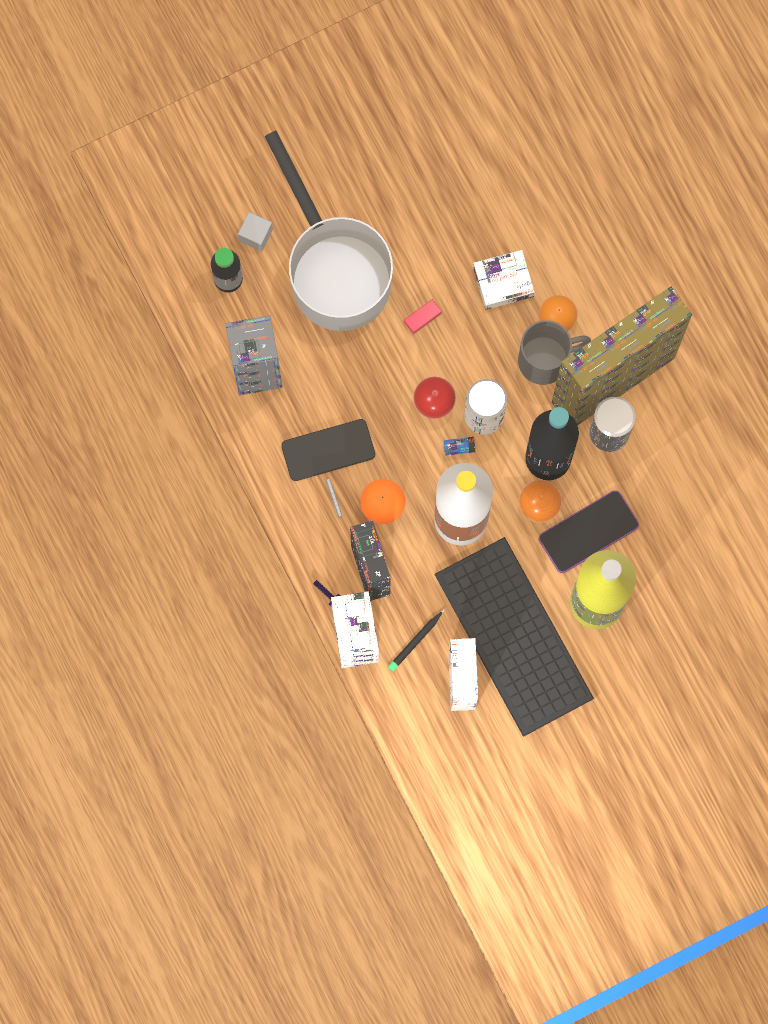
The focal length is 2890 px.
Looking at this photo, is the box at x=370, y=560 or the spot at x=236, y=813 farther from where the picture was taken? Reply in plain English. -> Probably the spot at x=236, y=813.
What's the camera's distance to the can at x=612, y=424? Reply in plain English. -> I'd estimate 464 cm.
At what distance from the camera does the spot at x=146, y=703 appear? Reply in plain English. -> The depth is 550 cm.
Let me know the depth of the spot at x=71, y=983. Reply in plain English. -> Roughly 539 cm.
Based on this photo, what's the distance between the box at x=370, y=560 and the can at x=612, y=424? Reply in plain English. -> Somewhere around 45 cm.
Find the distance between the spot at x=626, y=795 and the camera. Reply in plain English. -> Roughly 465 cm.
